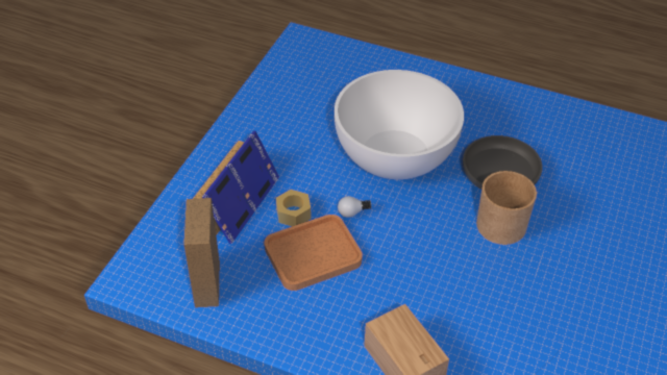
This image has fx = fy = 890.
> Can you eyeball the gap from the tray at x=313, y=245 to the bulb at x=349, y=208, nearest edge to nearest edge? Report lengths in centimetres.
0.6 cm.
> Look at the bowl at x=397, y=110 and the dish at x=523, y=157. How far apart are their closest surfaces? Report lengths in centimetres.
2.0 cm.
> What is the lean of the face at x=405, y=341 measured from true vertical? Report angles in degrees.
90°.
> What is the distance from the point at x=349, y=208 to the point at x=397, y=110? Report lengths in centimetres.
18.3 cm.
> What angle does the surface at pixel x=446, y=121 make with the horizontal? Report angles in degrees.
67°.
